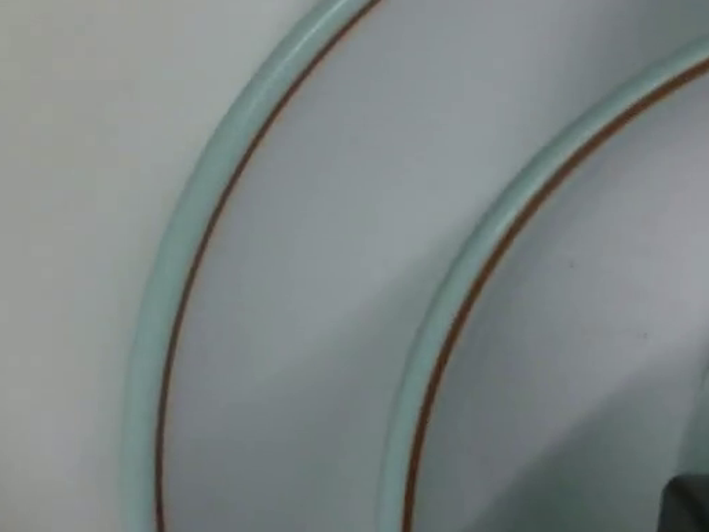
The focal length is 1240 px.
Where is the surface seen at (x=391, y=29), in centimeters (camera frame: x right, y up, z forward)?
(0.5, 3.3, 17.3)

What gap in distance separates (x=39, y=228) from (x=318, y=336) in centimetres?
4.4

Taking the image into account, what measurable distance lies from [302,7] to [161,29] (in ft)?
0.069

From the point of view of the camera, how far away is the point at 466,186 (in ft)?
0.585

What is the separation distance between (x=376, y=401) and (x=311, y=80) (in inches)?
1.82

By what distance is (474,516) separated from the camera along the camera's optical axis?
0.597ft

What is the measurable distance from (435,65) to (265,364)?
0.048 m

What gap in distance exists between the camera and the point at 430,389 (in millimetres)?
179

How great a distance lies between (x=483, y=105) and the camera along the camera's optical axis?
178 mm

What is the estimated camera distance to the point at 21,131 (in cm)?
17.9

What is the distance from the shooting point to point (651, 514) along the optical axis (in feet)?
0.611

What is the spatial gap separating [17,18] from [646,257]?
0.098 metres

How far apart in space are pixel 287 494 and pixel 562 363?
44 millimetres

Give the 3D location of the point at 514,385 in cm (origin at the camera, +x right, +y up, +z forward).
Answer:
(2.3, -1.7, 18.2)

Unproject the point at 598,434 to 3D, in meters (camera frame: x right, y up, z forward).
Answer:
(0.036, -0.025, 0.184)

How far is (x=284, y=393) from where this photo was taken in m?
0.175

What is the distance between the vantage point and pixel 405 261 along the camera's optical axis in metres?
0.177

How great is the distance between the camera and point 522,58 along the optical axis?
178 mm
